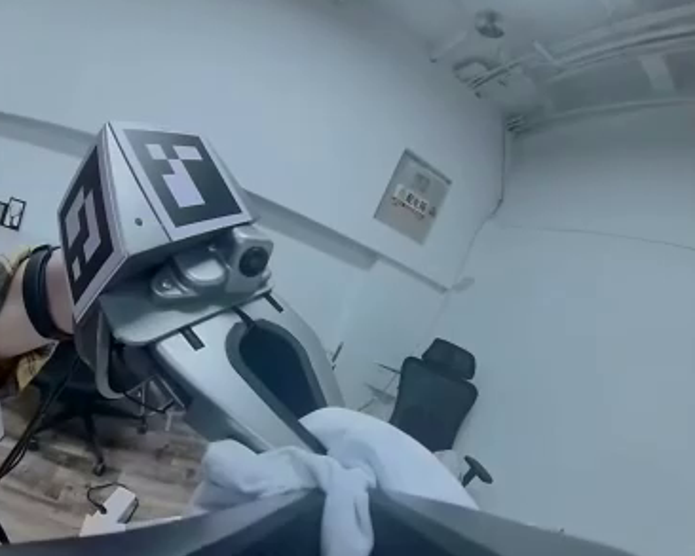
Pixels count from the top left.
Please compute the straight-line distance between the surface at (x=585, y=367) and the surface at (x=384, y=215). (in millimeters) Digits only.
1481
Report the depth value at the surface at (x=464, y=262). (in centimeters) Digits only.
213.5
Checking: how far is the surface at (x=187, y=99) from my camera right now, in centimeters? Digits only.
142.1
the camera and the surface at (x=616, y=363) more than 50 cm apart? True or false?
True.
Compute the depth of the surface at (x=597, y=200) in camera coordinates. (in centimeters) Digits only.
135.5
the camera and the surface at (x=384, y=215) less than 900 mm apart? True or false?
False.
